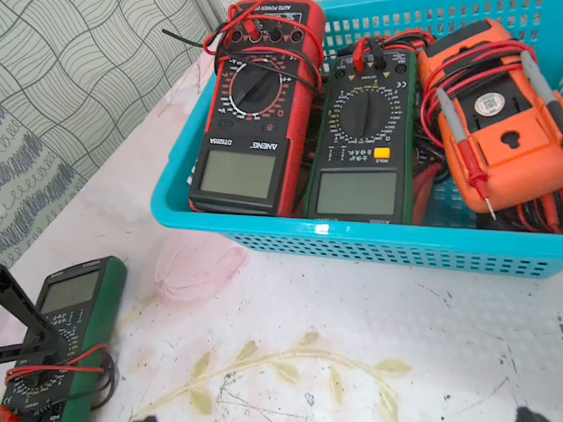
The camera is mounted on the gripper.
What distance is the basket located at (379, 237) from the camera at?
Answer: about 23cm
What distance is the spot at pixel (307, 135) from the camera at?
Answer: about 33cm
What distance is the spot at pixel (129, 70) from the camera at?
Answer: about 63cm
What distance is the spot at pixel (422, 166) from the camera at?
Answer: about 32cm
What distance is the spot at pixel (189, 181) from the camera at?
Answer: about 35cm
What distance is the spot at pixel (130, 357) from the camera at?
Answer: about 38cm
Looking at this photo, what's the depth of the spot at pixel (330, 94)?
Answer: about 34cm
